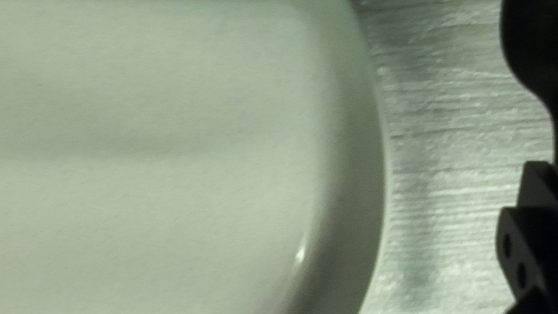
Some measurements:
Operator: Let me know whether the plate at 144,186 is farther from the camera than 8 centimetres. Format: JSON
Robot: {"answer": true}
